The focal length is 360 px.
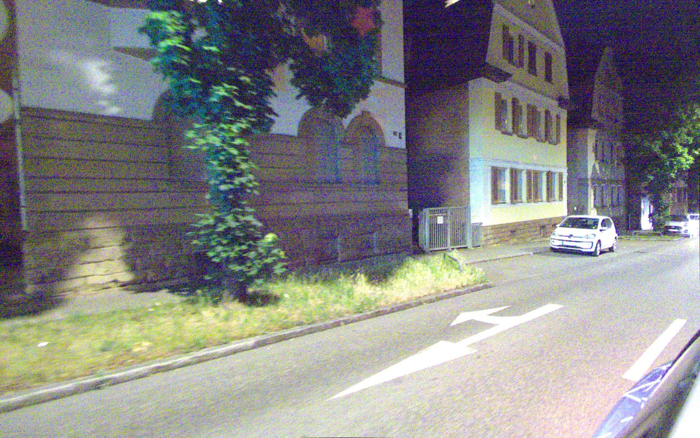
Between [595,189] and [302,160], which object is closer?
[302,160]

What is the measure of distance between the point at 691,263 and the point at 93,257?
51.0 feet

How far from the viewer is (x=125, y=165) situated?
6.57m

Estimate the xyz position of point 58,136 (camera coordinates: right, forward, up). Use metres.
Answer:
(-4.72, 5.95, 1.24)

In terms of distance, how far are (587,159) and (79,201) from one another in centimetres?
2666

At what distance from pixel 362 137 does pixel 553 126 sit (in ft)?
47.5

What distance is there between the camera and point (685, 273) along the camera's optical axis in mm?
9234

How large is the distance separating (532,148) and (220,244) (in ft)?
55.9

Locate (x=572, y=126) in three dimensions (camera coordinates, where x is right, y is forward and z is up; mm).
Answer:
(14823, 23620, 5560)

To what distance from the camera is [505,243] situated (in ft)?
51.8

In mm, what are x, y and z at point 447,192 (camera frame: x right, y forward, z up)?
(4552, 16137, 961)

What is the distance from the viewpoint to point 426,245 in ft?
41.0

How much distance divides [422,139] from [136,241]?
1335cm

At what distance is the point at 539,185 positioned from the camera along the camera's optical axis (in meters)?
18.1

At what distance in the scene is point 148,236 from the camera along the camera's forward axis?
22.2 ft

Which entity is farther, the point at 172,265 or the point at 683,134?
the point at 683,134

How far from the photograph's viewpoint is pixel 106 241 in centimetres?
633

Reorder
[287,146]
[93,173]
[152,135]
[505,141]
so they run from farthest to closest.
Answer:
[505,141], [287,146], [152,135], [93,173]

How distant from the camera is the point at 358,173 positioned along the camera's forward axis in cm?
1049

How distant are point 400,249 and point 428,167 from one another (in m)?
6.65

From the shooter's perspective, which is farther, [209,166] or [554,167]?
[554,167]

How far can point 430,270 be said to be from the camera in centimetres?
809

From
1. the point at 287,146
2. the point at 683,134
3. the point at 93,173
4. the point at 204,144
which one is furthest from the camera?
the point at 683,134
